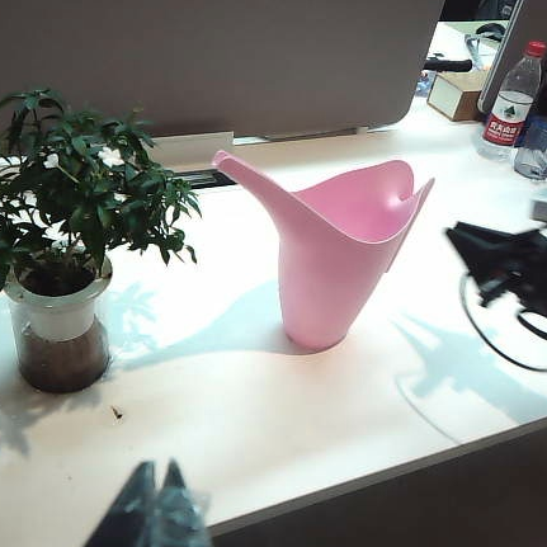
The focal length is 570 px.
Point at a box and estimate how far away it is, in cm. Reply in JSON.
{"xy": [458, 90], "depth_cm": 133.5}
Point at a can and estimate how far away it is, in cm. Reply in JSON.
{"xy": [344, 254], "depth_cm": 59.6}
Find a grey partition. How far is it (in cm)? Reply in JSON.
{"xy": [117, 37], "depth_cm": 92.0}
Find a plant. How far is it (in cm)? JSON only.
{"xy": [59, 215], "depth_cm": 47.9}
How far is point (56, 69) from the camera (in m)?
0.919
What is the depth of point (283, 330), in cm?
75.5
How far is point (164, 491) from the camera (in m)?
0.559
